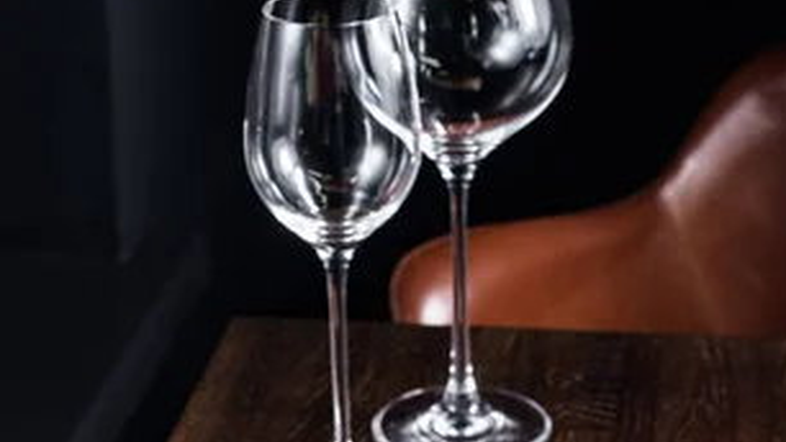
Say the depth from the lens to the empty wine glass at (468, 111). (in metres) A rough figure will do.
~1.32 metres
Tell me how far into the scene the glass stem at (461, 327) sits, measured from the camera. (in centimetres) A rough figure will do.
~137 centimetres
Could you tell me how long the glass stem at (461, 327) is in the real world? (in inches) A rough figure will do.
~4 inches
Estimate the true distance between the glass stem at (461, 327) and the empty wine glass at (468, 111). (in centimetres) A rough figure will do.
~10 centimetres
